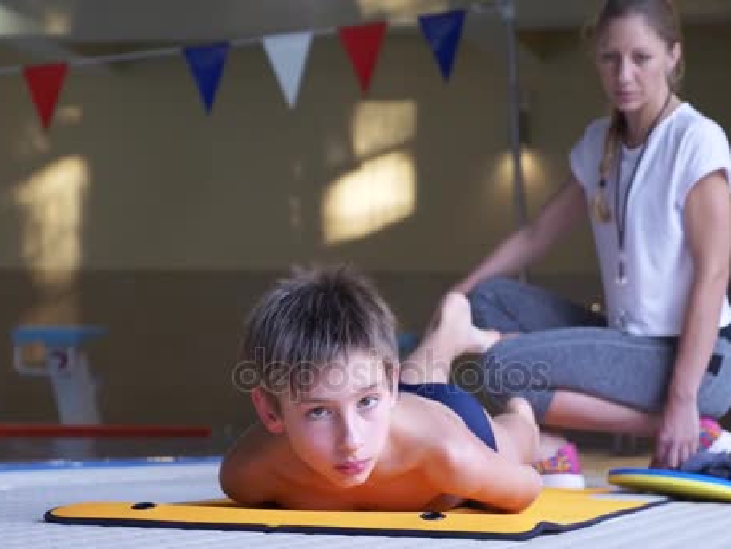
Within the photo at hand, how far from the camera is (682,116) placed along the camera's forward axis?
109 inches

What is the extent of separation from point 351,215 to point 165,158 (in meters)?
1.16

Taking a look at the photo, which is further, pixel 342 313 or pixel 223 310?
pixel 223 310

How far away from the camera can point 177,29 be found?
232 inches

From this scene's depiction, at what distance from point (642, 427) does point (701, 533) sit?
1.05 meters

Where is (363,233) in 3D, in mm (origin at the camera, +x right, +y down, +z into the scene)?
(-13, -224, 7170)

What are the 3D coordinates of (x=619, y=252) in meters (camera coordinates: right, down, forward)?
(0.55, -0.05, 2.82)

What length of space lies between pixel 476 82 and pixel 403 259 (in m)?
1.03

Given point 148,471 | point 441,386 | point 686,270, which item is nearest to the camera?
point 441,386

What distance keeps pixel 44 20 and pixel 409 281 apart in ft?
7.69

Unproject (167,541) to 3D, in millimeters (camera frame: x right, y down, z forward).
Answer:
(-237, 319, 1570)

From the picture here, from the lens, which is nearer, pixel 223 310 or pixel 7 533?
pixel 7 533

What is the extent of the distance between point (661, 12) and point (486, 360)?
0.82 m

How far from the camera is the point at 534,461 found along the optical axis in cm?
273

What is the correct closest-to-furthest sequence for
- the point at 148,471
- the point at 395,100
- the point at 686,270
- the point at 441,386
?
the point at 441,386 < the point at 686,270 < the point at 148,471 < the point at 395,100

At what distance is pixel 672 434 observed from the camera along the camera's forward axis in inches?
104

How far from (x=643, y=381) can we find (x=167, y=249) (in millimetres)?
5119

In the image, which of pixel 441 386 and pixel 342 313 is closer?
pixel 342 313

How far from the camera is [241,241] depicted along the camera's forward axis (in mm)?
7441

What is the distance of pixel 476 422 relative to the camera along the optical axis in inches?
82.6

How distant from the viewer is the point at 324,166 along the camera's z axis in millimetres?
7268

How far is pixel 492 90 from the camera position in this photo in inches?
275

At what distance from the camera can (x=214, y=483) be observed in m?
2.84
